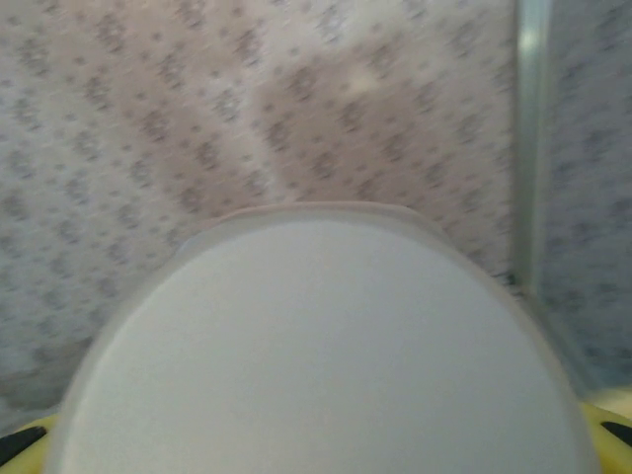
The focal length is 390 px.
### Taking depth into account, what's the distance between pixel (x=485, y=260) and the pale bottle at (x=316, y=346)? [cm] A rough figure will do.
74 centimetres.

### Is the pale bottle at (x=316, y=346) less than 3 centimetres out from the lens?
No.

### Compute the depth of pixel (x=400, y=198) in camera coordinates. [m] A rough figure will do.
0.66 metres.

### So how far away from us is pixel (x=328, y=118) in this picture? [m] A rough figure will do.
0.58 metres.

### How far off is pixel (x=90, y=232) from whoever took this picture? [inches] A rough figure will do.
27 inches.

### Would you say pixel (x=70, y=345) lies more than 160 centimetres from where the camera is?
No.

